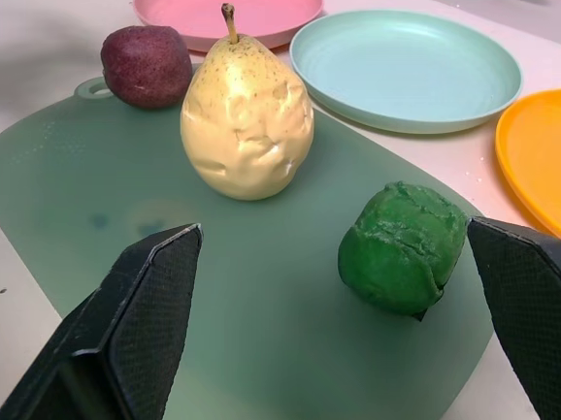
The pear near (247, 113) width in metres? 0.067
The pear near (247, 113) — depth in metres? 0.178
